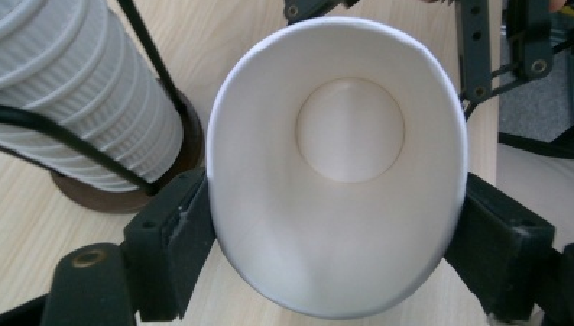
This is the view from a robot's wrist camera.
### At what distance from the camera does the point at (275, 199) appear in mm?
approx. 107 millimeters

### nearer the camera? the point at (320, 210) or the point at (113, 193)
the point at (320, 210)

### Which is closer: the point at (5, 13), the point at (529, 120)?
the point at (5, 13)

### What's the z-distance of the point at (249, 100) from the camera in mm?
approx. 90 millimeters

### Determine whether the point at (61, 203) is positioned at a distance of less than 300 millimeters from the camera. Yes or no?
yes

